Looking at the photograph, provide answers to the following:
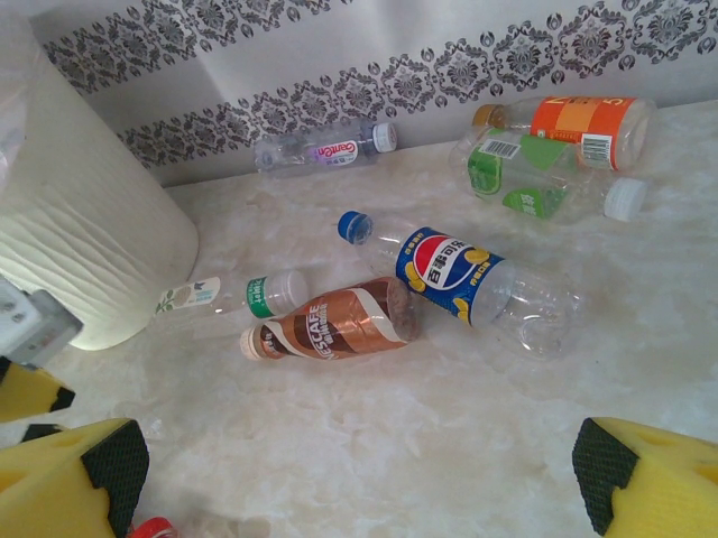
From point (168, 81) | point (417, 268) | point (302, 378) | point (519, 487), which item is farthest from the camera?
point (168, 81)

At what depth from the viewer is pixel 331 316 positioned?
13.81 inches

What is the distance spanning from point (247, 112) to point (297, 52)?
121 mm

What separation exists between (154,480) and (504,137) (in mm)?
443

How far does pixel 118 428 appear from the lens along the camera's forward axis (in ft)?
0.279

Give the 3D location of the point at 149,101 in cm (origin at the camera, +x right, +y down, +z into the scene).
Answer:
(-28.0, -23.1, 58.5)

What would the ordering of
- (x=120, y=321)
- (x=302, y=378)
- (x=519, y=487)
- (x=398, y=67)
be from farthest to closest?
(x=120, y=321) > (x=398, y=67) > (x=302, y=378) > (x=519, y=487)

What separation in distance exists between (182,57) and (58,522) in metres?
0.560

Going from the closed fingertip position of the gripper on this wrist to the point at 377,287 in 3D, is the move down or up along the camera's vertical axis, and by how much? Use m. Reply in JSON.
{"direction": "up", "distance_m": 0.025}

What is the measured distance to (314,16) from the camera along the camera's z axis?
1.448 feet

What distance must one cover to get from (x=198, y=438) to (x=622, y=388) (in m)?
0.353

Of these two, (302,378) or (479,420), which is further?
(302,378)

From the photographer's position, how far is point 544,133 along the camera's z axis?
15.38 inches

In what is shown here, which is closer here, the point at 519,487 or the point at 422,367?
the point at 519,487

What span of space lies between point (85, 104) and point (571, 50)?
49.3cm

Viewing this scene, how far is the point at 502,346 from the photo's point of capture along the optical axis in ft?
1.130

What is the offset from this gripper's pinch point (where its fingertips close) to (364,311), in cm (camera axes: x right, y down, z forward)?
(0.3, -0.7, 24.4)

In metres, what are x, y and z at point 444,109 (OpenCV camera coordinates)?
(0.096, -0.185, 0.495)

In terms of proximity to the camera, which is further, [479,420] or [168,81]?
[168,81]

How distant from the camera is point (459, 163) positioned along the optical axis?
40.9 cm

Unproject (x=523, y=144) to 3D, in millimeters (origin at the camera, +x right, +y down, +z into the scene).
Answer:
(141, -111, 377)

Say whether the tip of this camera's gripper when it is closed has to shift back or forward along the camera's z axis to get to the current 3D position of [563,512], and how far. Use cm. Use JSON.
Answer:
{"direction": "forward", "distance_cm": 17.4}

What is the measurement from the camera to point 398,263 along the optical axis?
364 millimetres

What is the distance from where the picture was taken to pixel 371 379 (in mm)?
372

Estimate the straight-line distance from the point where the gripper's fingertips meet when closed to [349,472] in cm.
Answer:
26.6

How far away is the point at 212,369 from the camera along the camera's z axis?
448 mm

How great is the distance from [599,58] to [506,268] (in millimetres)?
252
